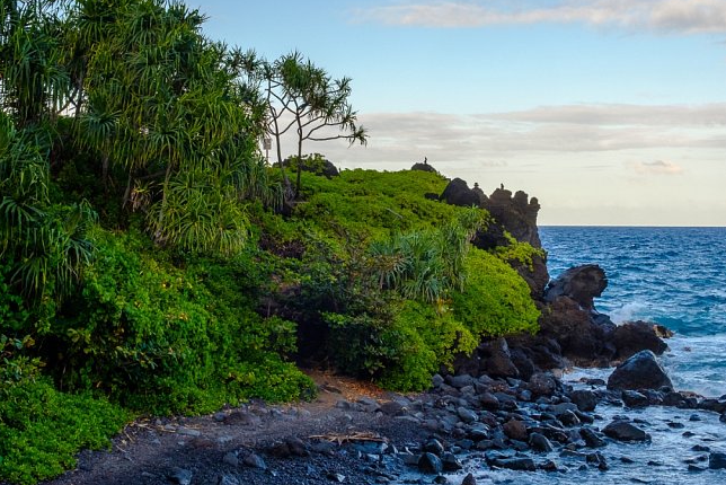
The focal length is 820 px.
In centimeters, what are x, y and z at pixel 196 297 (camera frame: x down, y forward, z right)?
(137, 2058, -416)

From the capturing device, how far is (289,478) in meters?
14.6

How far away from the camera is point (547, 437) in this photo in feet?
62.7

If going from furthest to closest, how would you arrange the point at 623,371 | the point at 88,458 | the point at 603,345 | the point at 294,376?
1. the point at 603,345
2. the point at 623,371
3. the point at 294,376
4. the point at 88,458

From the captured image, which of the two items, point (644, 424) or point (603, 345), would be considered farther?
point (603, 345)

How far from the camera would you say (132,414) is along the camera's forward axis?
52.7ft

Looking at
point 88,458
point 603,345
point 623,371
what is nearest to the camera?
point 88,458

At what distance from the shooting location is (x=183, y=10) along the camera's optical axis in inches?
1035

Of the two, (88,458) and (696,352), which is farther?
(696,352)

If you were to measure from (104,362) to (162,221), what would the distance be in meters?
6.42

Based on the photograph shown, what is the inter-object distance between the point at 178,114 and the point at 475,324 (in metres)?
11.4

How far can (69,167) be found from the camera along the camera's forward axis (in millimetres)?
24210

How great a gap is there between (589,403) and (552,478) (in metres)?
6.43

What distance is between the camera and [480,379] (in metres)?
24.0

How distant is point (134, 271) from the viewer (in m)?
18.3

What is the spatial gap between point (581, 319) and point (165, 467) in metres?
20.8

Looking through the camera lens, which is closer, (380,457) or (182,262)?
(380,457)

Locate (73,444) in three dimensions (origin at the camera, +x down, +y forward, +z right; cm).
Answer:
(336, 1368, -481)

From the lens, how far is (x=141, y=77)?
22311 millimetres

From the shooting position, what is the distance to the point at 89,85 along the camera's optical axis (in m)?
23.2

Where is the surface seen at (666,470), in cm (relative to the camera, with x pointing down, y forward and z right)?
(480, 1727, 638)

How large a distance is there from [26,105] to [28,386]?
28.3 ft

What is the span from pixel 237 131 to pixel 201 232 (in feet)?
14.2
